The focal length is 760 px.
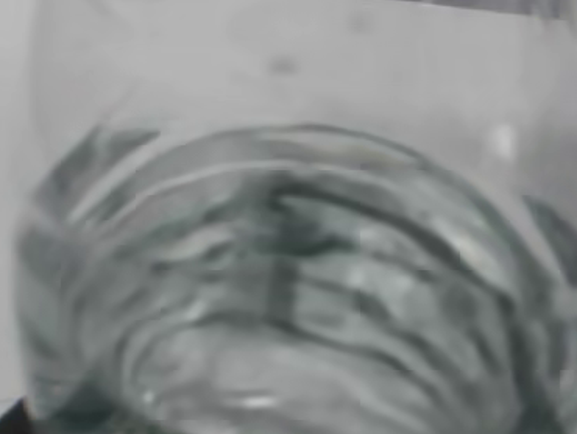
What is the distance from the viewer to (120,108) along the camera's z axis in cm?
29.7

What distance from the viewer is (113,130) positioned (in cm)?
28.2

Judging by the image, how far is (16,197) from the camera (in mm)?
246

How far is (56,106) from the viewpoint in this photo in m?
0.30

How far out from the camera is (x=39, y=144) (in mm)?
274

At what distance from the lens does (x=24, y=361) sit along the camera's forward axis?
18.3 cm

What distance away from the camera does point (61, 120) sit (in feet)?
0.94

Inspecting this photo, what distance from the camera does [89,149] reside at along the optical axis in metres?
0.27
